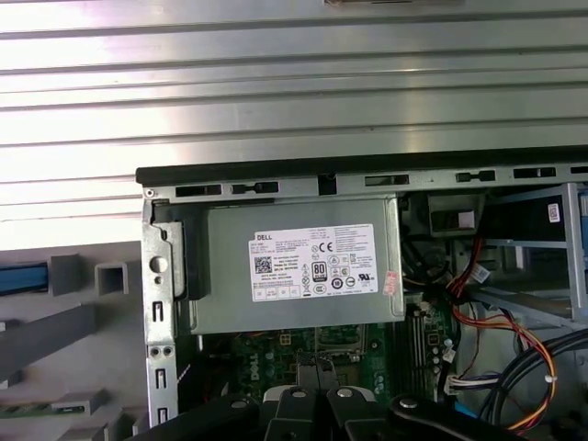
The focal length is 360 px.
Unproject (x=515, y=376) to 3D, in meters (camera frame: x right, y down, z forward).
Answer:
(0.184, 0.126, 0.297)

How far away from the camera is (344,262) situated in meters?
0.223

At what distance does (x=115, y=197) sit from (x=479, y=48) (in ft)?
1.381

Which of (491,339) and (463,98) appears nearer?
(491,339)

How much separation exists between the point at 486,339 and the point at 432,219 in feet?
0.672

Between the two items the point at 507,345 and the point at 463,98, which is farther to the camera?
the point at 463,98

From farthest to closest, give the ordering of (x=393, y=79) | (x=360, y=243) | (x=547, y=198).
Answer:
(x=393, y=79)
(x=547, y=198)
(x=360, y=243)

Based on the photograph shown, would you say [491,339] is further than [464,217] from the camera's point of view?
Yes

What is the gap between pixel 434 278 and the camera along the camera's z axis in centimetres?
35.3

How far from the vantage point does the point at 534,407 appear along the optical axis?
14.67 inches

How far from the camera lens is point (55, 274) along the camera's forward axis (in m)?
0.334

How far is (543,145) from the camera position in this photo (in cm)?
38.9

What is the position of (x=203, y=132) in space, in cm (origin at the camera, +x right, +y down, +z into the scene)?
(-9.5, -9.6, 38.1)

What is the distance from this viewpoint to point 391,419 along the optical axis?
98 mm

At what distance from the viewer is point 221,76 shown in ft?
1.256

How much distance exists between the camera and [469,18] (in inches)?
15.42

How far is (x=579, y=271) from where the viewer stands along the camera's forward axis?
0.719 feet

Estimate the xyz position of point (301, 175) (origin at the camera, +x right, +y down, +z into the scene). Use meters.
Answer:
(0.004, -0.029, 0.213)

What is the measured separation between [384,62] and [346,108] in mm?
65

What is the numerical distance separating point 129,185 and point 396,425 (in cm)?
35.8

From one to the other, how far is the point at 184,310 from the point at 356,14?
0.352m

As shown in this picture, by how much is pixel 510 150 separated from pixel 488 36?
251mm

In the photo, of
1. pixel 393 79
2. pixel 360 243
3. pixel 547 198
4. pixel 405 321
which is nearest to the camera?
pixel 360 243
